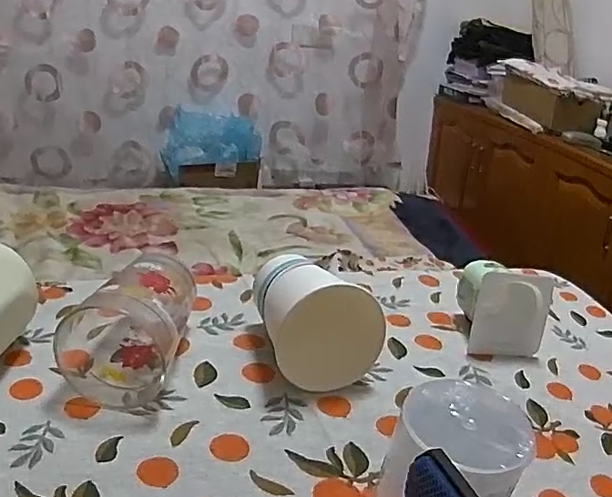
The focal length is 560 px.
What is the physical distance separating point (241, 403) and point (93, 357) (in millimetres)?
91

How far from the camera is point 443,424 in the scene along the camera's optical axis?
0.651 feet

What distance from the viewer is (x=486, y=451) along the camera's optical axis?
188 millimetres

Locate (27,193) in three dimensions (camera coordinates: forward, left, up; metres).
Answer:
(1.354, 0.729, 0.159)

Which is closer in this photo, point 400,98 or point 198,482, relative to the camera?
point 198,482

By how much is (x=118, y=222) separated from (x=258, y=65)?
3.699 feet

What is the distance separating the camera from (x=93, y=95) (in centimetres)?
200.1

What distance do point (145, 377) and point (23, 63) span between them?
6.592 feet

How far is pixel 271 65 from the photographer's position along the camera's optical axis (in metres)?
2.167

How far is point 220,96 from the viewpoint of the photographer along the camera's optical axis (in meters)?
2.167

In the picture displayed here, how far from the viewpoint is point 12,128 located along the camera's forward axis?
193.7cm

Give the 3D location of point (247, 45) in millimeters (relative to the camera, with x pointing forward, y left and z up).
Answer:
(2119, 204, 804)

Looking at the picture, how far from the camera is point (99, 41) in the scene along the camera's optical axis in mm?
1937

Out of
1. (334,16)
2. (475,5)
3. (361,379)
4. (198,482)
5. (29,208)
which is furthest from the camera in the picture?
(475,5)

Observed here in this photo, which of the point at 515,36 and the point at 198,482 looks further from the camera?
the point at 515,36

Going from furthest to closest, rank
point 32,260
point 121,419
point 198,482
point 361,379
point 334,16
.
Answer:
point 334,16, point 32,260, point 361,379, point 121,419, point 198,482

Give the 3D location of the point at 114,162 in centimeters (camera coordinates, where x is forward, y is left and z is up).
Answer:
(211.9, 74.8, 35.2)

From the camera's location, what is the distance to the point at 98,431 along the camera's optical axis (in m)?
0.278

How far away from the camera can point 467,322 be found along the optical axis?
44.1cm

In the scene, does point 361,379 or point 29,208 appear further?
point 29,208

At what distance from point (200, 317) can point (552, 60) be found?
7.056 feet

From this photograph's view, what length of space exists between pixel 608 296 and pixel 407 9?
1.399 metres

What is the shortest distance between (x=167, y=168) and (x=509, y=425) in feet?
6.555
